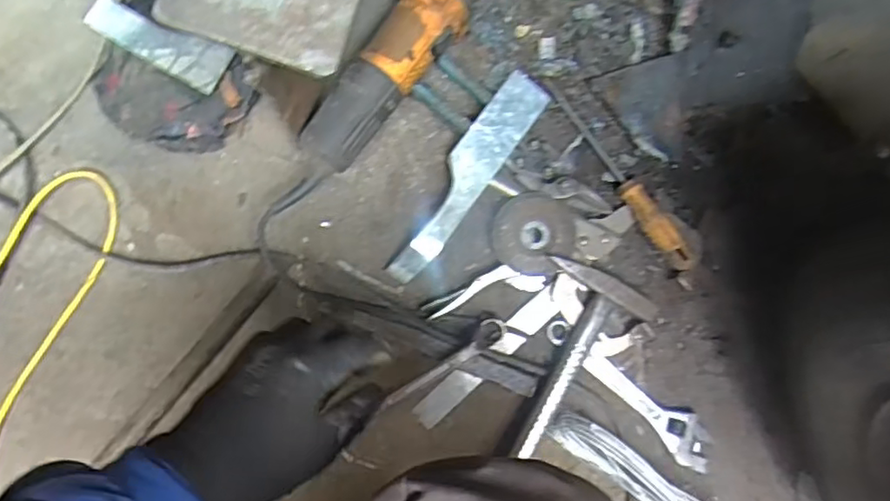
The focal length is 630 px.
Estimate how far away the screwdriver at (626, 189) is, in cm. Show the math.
Edge pixels: (541, 82), (696, 263)
True span across the line of sight ≈ 24.3 cm
Apparent span = √((696 - 541)² + (263 - 82)²) = 238 px
Depth = focal length · true span / apparent span = 630 · 24.3 / 238 = 64.3 cm
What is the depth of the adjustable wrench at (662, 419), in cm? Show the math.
Edge pixels: (592, 345), (707, 461)
True span across the line of sight ≈ 16.4 cm
Apparent span = √((707 - 592)² + (461 - 345)²) = 163 px
Depth = focal length · true span / apparent span = 630 · 16.4 / 163 = 63.4 cm
